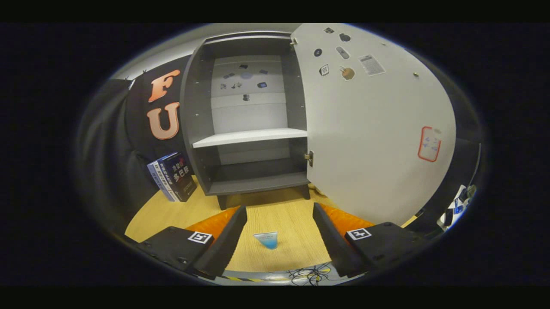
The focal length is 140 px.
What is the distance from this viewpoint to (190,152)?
0.379 meters

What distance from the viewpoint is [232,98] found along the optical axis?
616mm

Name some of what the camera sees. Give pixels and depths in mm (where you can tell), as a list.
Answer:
- dark grey cabinet (202, 129): 482 mm
- wooden table (279, 215): 484 mm
- white shelf (249, 137)

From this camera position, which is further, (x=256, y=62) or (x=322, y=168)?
(x=256, y=62)

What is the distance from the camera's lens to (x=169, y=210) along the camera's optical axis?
491 millimetres

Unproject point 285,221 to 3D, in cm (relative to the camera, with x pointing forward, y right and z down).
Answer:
(44.8, 2.5, 24.7)

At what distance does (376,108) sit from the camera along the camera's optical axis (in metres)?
0.174

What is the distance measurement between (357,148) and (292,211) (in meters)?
0.368

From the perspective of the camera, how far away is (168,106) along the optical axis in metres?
0.692

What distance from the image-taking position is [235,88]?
59.7cm

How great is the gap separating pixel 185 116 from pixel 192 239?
0.399 meters

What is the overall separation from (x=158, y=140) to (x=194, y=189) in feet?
1.814

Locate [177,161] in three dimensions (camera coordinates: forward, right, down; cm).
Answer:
(56.8, -49.8, 0.9)

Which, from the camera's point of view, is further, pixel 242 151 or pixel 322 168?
pixel 242 151

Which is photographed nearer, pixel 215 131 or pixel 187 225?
pixel 187 225

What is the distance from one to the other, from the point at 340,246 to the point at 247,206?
0.525 metres

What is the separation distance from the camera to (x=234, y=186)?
0.527 metres

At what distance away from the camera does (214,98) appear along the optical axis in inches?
23.29
